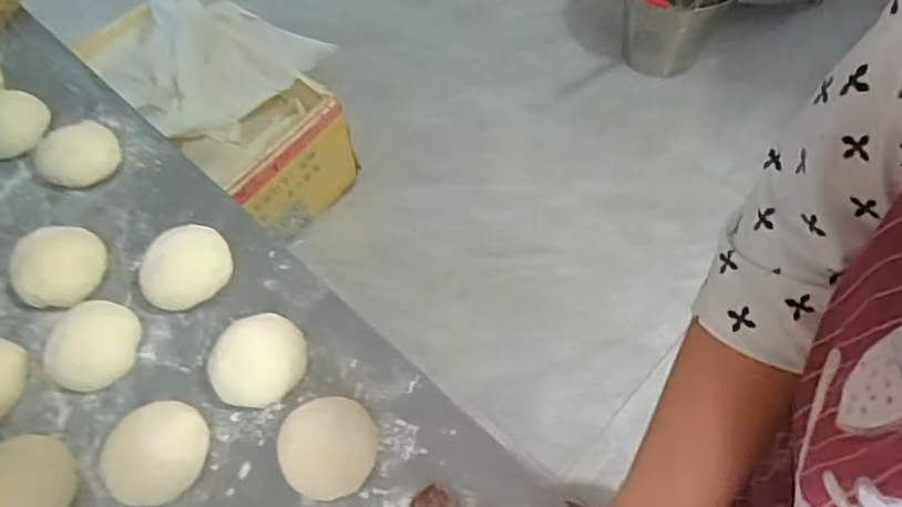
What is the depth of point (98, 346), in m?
0.476
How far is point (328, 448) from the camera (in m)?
0.438
